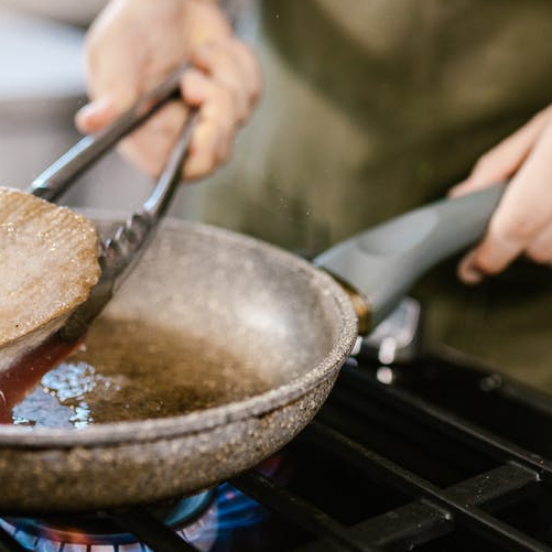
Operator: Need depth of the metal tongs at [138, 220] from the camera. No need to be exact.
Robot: approx. 744 millimeters
